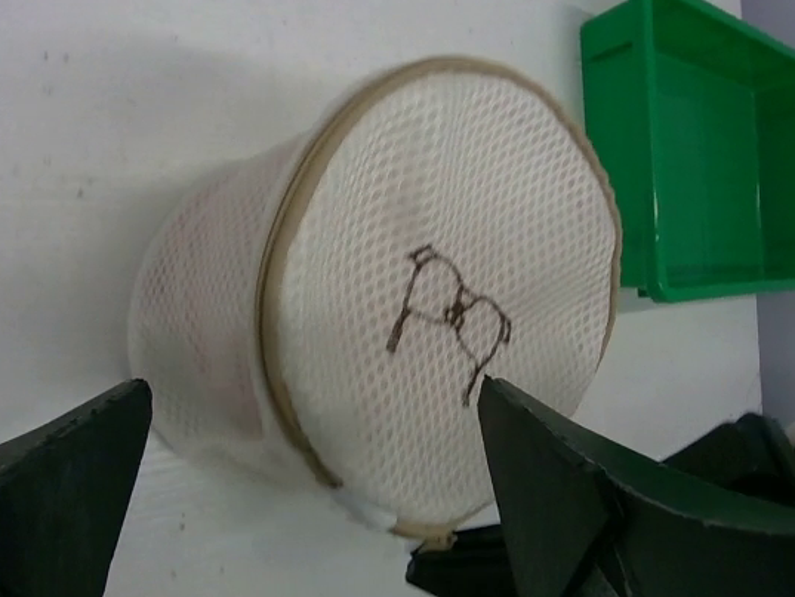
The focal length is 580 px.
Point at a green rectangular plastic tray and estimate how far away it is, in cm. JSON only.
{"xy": [702, 125], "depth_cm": 58.8}
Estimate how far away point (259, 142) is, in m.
0.298
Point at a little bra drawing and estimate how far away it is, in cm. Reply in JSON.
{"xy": [438, 298], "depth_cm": 18.7}
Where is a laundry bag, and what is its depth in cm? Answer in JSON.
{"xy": [336, 286], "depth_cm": 16.5}
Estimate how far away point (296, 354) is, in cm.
16.0
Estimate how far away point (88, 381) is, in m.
0.247
